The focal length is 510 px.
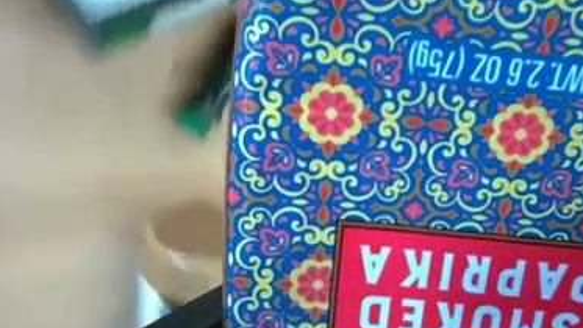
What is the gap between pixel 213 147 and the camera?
0.922 ft

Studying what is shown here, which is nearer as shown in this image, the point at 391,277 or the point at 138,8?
the point at 391,277

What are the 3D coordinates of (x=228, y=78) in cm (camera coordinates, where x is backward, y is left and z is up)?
(-25.4, 2.9, 4.0)

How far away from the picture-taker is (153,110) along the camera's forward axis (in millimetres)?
254

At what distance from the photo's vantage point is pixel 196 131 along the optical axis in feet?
0.834

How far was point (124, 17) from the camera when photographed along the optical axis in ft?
0.646

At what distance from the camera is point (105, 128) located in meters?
0.245

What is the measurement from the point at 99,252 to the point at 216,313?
0.201 meters

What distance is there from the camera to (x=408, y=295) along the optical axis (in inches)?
2.36

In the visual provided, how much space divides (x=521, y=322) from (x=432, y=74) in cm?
3.3

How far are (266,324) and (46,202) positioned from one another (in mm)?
207

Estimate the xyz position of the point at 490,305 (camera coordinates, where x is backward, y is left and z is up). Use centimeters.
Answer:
(-5.9, -2.4, -1.7)

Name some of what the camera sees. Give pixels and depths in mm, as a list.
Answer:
- smoked paprika tin (497, 200): 56 mm

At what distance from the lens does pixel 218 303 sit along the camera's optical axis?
0.088 m

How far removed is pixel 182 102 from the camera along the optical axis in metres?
0.260

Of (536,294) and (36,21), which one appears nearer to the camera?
(536,294)

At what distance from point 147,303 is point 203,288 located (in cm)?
3.6

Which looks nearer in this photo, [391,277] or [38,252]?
[391,277]
